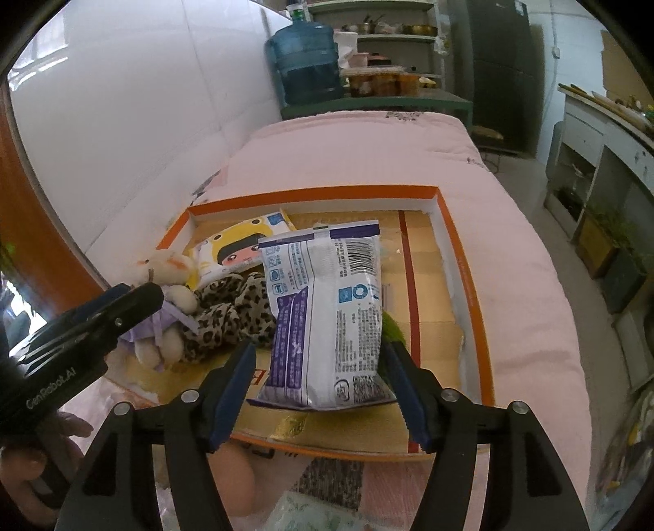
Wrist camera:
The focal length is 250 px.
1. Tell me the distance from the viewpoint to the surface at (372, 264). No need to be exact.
14 cm.
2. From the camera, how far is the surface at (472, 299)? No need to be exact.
14 cm.
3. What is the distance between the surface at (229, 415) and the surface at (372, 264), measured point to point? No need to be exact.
10 cm.
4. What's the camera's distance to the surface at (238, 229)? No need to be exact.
24 cm.
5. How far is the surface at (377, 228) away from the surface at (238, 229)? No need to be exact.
15 cm.
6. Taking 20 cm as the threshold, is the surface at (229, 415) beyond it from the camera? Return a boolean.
False
